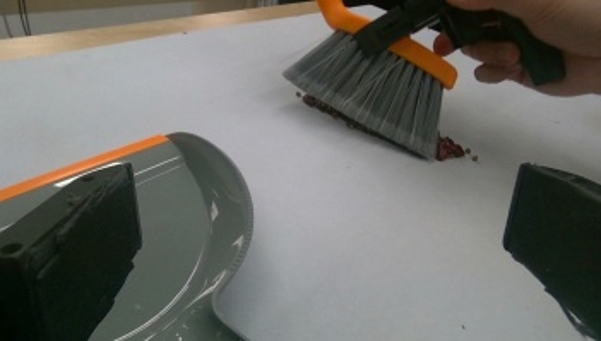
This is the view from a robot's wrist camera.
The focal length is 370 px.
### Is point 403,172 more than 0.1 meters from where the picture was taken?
yes

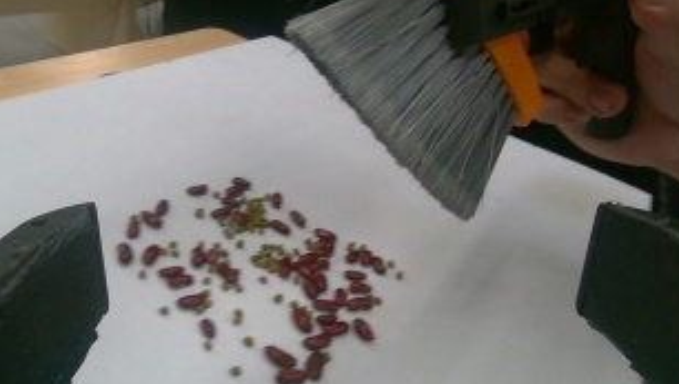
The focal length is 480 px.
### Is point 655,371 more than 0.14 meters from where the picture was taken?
no

